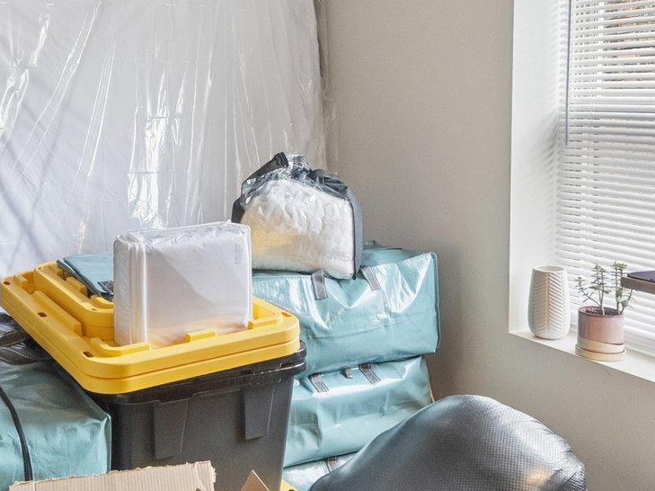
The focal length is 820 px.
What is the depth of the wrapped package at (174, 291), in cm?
192.5
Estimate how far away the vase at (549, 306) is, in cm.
238.3
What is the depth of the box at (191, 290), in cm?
192.5
